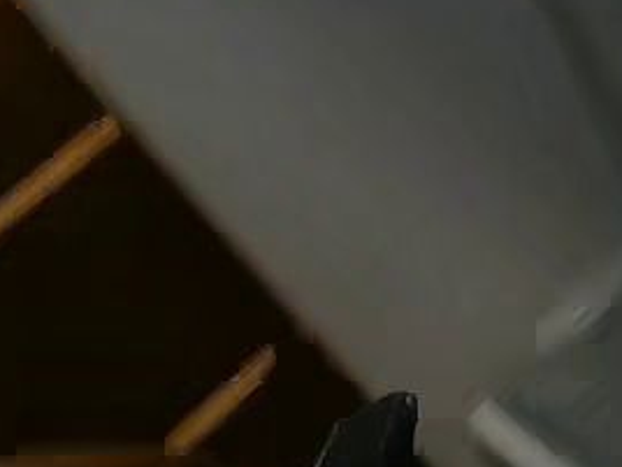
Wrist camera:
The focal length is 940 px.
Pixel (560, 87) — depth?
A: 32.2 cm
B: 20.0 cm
A: 32.2 cm
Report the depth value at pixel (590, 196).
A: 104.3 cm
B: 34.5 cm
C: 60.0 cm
B: 34.5 cm
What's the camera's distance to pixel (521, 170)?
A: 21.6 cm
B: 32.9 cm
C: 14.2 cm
B: 32.9 cm
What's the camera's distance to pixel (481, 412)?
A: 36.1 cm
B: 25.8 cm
A: 36.1 cm
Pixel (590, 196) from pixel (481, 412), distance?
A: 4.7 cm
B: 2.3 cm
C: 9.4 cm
C: 9.4 cm
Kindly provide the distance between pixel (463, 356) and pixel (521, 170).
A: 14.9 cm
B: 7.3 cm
B: 7.3 cm
